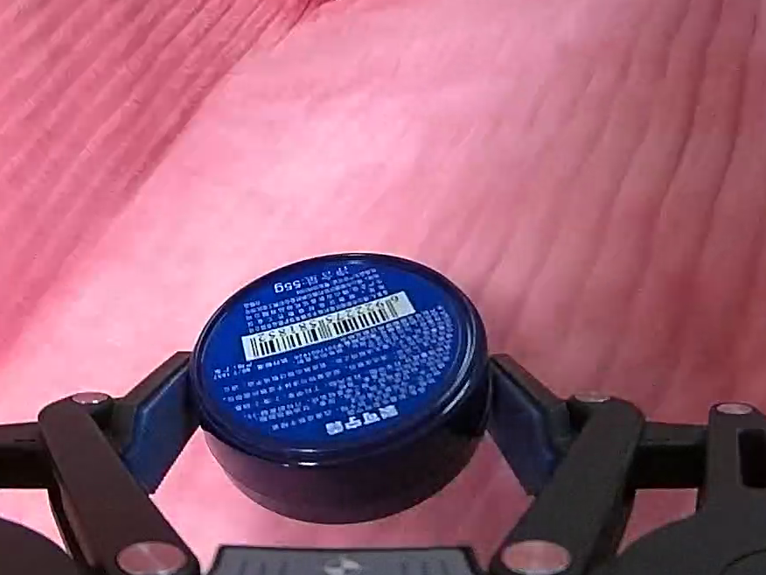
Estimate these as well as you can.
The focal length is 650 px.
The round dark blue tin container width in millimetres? I'd estimate 57 mm.
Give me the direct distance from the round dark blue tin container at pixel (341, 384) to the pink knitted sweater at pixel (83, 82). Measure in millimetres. Looks like 383 mm.
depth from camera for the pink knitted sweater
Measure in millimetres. About 429 mm.
